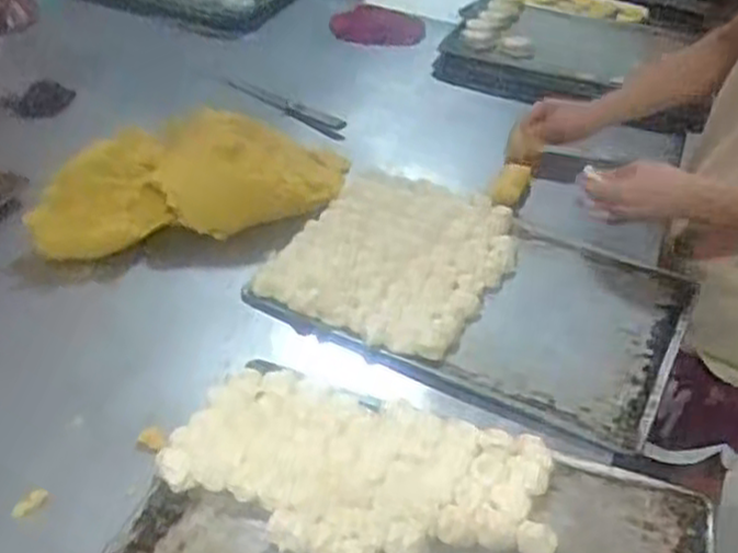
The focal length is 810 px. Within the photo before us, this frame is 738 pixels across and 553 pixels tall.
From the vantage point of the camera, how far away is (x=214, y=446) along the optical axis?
0.712 meters

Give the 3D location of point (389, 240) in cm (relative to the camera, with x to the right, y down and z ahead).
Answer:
(2.5, -4.4, 98.5)

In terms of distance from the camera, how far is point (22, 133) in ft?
4.035

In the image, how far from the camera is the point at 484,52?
1.408m

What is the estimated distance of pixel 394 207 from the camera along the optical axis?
40.84 inches

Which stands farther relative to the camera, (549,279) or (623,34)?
(623,34)

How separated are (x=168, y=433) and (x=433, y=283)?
1.140 feet

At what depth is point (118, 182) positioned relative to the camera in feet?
3.117

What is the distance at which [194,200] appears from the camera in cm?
96.4

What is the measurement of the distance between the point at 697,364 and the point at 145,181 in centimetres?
73.2

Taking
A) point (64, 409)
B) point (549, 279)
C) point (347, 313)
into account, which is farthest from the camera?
point (549, 279)

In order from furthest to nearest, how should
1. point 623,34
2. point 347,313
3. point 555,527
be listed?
point 623,34 → point 347,313 → point 555,527

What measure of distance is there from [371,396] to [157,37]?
109.9 centimetres

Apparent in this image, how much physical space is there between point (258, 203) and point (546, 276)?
36.0cm

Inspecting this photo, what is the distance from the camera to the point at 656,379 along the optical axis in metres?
0.835

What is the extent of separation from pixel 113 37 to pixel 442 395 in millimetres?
1184

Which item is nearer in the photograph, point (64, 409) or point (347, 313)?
point (64, 409)

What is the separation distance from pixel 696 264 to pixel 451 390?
1.328 ft

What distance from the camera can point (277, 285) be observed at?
893 millimetres

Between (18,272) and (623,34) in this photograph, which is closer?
(18,272)

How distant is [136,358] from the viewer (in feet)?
2.728

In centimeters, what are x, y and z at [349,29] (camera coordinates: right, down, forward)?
(-4.0, -50.5, 164.6)

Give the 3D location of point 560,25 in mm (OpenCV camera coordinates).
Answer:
(388, -507, 1632)
